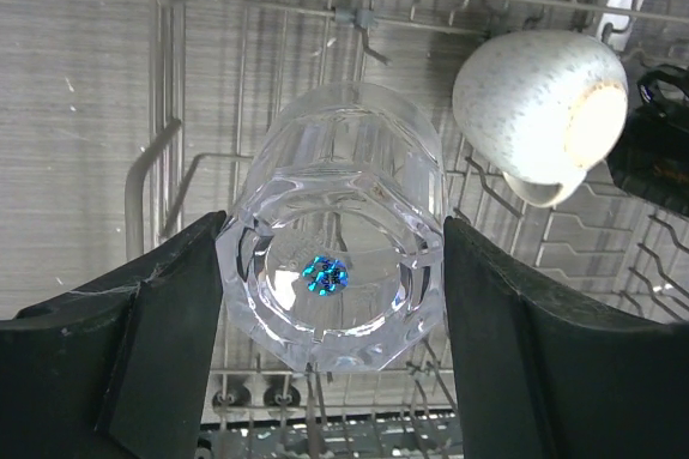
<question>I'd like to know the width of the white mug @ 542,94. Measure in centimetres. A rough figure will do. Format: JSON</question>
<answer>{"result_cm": 10}</answer>
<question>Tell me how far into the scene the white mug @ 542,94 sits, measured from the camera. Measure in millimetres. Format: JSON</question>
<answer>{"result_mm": 260}</answer>
